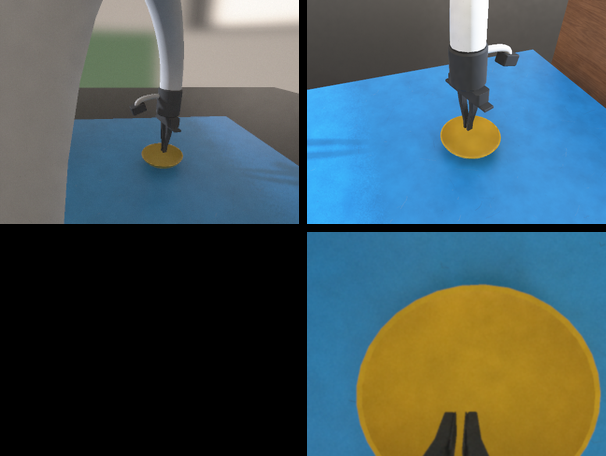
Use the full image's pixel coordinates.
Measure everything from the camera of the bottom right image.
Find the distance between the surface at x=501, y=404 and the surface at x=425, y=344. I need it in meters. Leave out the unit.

0.062

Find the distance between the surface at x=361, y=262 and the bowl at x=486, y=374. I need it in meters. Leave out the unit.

0.098

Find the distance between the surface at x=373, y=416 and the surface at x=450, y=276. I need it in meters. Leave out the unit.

0.093

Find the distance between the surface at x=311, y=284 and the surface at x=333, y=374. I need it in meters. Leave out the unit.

0.056

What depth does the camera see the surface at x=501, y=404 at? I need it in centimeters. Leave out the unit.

19.4

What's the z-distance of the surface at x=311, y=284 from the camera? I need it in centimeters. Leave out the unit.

18.7

